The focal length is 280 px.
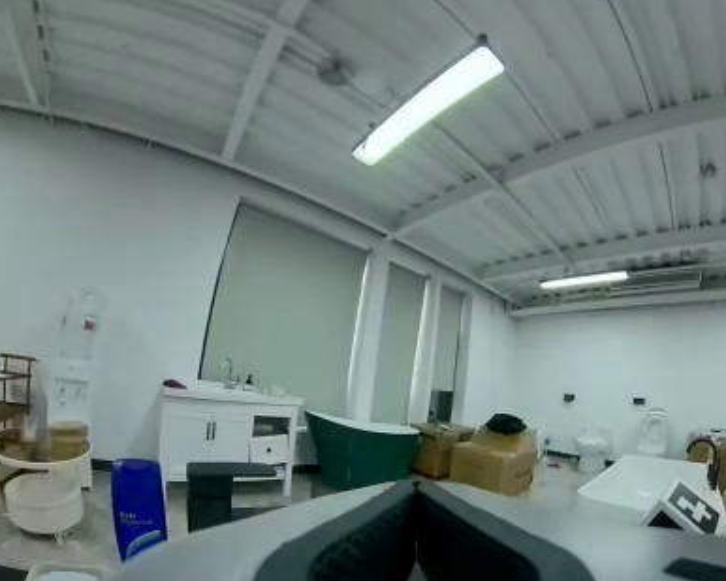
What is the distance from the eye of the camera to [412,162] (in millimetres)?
2514

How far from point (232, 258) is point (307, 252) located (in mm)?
790

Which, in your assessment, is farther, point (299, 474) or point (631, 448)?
point (631, 448)

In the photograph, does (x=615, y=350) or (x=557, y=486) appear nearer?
(x=557, y=486)

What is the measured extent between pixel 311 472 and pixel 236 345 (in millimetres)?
1412

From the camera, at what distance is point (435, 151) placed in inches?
91.25

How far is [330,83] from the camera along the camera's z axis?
1490mm

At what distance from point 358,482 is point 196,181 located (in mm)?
3146

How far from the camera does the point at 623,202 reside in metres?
2.054

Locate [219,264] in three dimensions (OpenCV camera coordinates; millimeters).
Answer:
(-1323, -268, 2581)

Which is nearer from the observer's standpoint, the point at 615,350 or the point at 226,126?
the point at 226,126

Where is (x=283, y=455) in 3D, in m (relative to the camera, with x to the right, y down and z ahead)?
(-0.651, 1.235, 1.938)

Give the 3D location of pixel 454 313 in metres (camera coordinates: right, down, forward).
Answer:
(1.415, 0.330, 4.272)

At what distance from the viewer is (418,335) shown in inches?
147.51

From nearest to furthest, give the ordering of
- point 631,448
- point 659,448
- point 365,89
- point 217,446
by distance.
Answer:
1. point 365,89
2. point 217,446
3. point 659,448
4. point 631,448

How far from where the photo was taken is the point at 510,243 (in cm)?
341.3

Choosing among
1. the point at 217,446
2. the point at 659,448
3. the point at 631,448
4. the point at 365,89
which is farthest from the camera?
the point at 631,448

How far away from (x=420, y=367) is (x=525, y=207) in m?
2.341

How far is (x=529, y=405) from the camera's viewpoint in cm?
417.3

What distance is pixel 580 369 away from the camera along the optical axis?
3.657 meters

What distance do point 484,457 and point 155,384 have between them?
2.980m

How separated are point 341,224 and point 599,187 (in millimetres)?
2689

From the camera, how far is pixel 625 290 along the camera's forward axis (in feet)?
10.452
